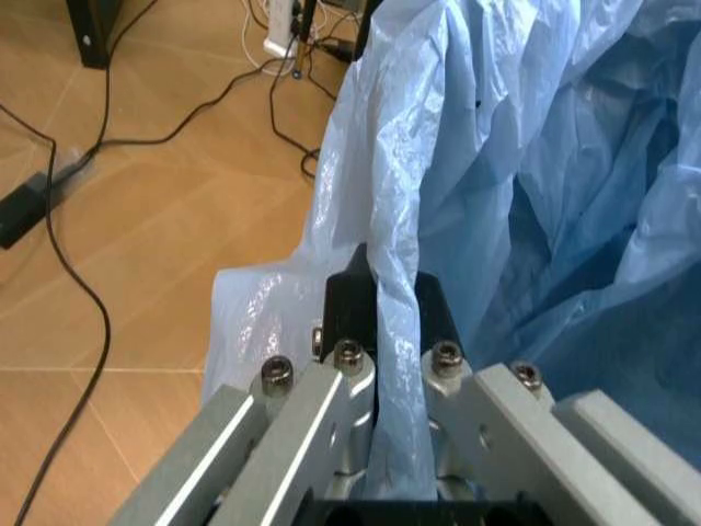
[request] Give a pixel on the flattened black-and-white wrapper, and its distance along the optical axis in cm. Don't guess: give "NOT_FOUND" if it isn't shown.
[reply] NOT_FOUND
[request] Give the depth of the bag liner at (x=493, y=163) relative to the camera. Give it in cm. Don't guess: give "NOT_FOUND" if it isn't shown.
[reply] 15.0
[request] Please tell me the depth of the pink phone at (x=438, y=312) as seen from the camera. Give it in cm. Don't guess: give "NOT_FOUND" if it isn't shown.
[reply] NOT_FOUND
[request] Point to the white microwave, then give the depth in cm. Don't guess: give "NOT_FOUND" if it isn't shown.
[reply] NOT_FOUND
